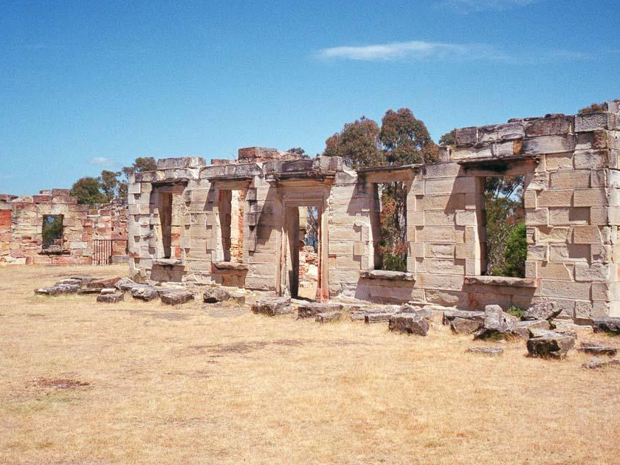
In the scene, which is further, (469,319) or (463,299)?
(463,299)

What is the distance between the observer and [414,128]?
34.9m

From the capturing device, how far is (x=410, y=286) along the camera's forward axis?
14353 millimetres

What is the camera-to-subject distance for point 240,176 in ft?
58.5

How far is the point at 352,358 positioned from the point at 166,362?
8.47 feet

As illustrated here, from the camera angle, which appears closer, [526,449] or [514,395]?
[526,449]

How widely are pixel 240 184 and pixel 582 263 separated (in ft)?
30.5

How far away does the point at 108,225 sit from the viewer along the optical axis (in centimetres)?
3055

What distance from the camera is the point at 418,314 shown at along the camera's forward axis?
39.7 ft

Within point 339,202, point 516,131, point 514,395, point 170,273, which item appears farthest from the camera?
point 170,273

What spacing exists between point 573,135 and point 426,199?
3347 mm

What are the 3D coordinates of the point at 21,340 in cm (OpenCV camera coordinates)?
(-465, 175, 1127)

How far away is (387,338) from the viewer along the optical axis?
1115cm

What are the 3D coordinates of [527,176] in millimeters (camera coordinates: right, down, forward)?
(4106, -1052, 12479)

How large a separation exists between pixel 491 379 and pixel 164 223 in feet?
47.4

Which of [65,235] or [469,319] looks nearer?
[469,319]

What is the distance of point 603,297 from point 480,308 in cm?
249

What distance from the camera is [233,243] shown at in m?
19.8

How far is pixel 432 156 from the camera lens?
3351 cm

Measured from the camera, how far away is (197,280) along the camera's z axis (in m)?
19.1

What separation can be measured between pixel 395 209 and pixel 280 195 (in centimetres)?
882

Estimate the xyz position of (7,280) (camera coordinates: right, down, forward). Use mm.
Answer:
(-9760, 1528, 22453)

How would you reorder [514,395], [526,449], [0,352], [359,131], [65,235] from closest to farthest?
[526,449]
[514,395]
[0,352]
[65,235]
[359,131]
